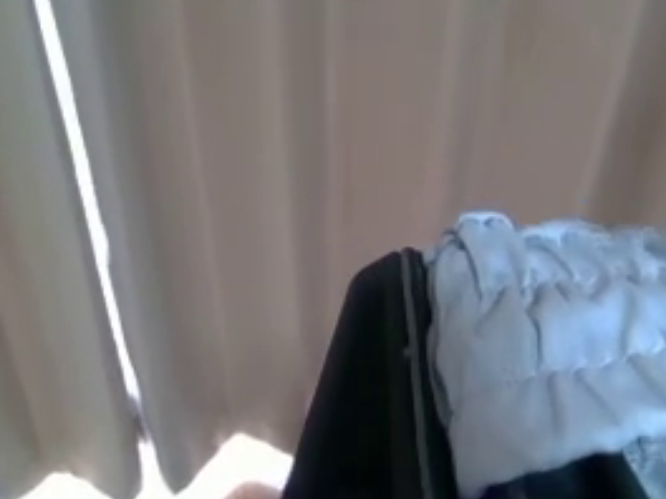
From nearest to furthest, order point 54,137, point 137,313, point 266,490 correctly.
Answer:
point 54,137 < point 137,313 < point 266,490

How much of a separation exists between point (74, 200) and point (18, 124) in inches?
3.63

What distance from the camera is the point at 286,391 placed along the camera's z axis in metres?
1.084

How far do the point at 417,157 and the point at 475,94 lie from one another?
0.091 meters

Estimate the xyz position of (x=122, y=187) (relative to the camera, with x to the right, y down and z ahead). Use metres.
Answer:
(-0.209, -0.061, 0.837)

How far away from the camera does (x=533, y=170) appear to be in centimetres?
98.2

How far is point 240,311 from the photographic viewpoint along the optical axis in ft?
3.278

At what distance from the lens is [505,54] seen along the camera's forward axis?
88.6 centimetres

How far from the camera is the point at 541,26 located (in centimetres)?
87.3

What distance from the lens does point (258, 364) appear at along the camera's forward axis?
1056mm

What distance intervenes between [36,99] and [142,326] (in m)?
0.297

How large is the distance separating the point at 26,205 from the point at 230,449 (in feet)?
1.599

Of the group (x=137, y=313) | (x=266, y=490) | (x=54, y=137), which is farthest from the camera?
(x=266, y=490)

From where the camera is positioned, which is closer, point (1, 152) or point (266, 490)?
point (1, 152)

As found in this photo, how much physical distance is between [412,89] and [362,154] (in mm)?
94

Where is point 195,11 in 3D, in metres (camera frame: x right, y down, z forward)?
(-0.124, -0.217, 0.774)

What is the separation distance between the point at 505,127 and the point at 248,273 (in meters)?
0.339

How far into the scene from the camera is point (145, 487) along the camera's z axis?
1.122m

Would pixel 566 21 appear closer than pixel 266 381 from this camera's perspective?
Yes

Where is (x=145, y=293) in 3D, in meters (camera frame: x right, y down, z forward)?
(-0.209, 0.050, 0.928)

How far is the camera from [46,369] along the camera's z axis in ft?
3.232

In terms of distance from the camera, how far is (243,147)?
33.72 inches

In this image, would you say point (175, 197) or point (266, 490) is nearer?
point (175, 197)
